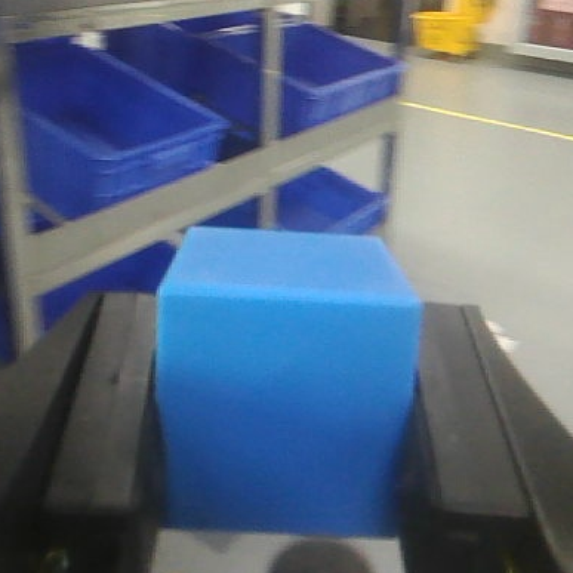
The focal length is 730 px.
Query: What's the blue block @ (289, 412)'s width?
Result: Around 3.3 centimetres
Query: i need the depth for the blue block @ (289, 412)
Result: Around 9.3 centimetres
